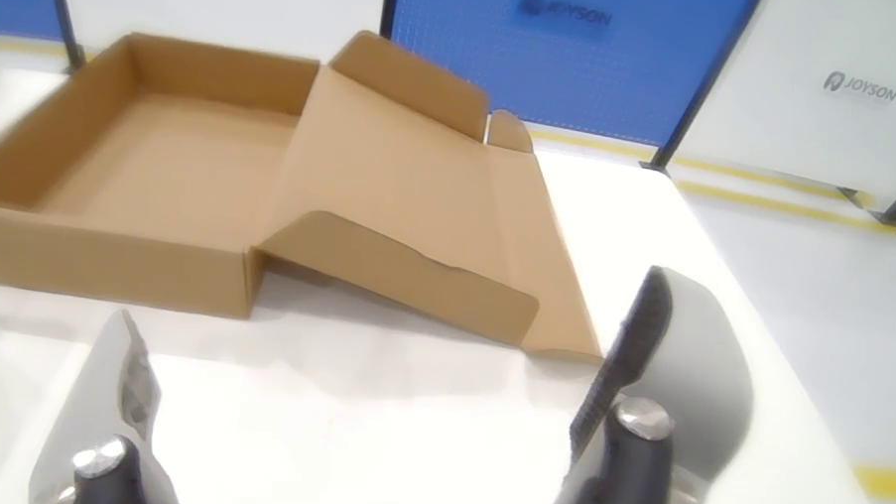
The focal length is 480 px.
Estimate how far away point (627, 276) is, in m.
0.442
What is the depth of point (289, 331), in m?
0.342
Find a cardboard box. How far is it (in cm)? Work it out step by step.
Location: (172, 166)
Opposite edges: (3, 139), (550, 205)
Size in the image = sqrt((550 - 3)**2 + (205 - 139)**2) = 551 px
Physical size ~ 49.1 cm
Distance from the camera = focal length * physical size / size in the image = 480 * 49.1 / 551 = 42.8 cm
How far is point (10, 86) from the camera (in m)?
0.526
